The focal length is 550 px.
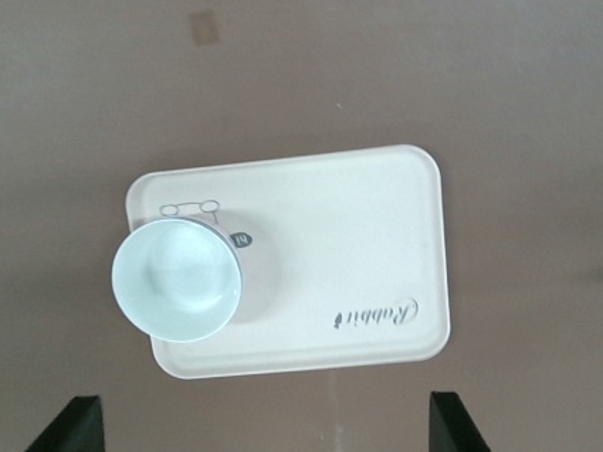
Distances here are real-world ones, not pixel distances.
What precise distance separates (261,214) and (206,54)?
162 millimetres

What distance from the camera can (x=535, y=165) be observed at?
0.522 meters

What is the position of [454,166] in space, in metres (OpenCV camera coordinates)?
(0.147, -0.058, 0.526)

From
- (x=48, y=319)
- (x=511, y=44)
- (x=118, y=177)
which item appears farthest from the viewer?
(x=48, y=319)

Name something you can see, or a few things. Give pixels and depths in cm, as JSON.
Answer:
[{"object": "tray", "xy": [369, 217], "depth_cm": 54.0}]

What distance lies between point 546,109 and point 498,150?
5.8 centimetres

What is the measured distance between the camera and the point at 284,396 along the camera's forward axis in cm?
59.4

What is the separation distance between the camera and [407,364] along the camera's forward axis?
57.8 centimetres

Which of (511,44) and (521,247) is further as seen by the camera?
(521,247)

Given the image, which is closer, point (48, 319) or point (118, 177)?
point (118, 177)

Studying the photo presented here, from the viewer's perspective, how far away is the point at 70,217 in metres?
0.555

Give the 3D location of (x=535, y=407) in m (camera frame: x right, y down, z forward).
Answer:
(0.246, 0.191, 0.585)

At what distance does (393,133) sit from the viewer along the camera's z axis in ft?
1.705

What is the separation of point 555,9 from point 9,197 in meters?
0.556

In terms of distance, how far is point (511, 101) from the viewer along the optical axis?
508 mm

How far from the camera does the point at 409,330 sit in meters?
0.567

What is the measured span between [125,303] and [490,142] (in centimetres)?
37.5

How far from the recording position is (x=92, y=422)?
14.7 cm
